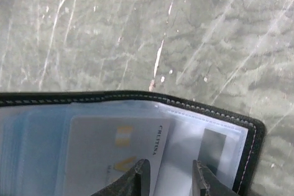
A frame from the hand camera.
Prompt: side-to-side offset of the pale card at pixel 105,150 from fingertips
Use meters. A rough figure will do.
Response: Something like 0.03 meters to the left.

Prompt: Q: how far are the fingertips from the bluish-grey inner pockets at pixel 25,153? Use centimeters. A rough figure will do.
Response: Approximately 7 centimeters.

